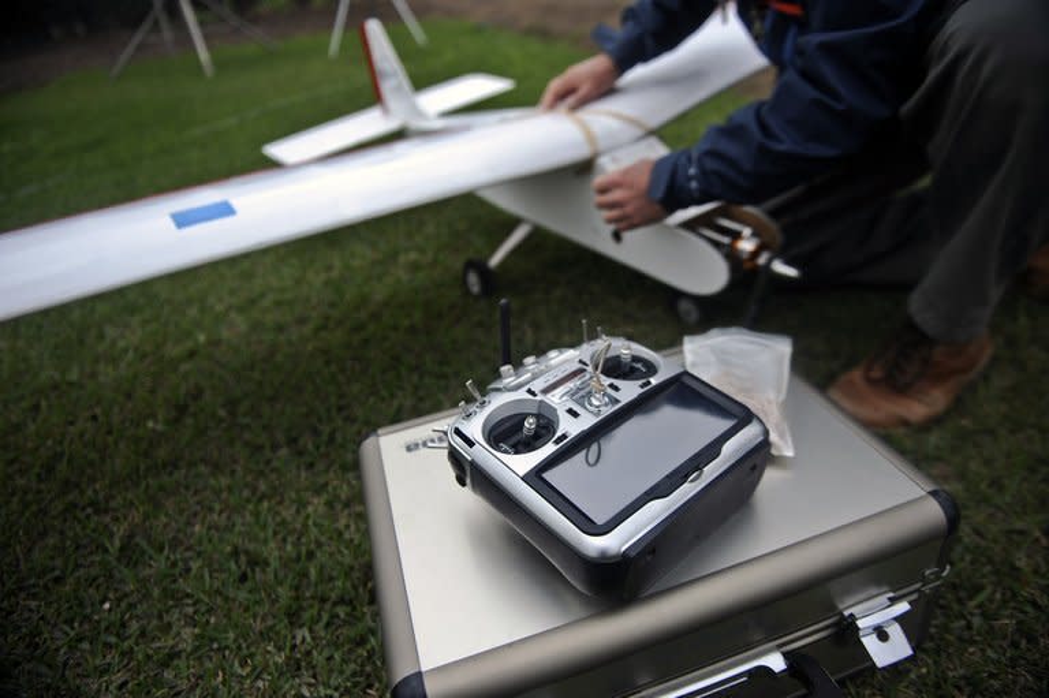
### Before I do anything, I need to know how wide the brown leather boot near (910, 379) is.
Looks like 107 millimeters.

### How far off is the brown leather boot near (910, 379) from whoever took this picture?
Estimated at 884 millimeters.

